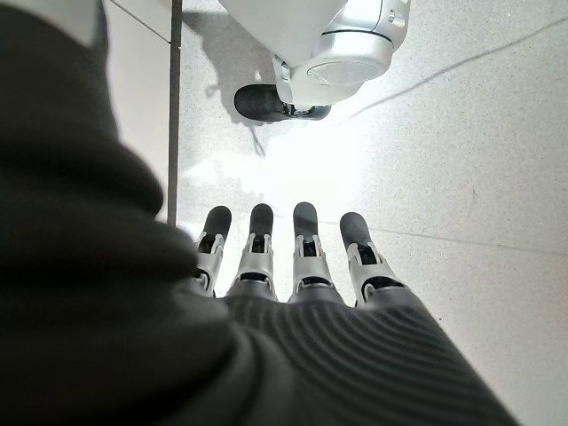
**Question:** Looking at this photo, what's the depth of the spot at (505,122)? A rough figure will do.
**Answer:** roughly 45 cm

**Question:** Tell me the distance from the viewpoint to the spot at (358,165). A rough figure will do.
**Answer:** roughly 51 cm

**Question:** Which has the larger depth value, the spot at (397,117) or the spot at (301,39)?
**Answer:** the spot at (397,117)

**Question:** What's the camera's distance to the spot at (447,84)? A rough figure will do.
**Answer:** roughly 45 cm

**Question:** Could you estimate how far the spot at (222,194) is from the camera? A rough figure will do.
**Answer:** roughly 56 cm

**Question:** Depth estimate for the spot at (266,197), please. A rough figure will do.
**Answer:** roughly 55 cm

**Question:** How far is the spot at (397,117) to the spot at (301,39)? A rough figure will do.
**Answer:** roughly 37 cm

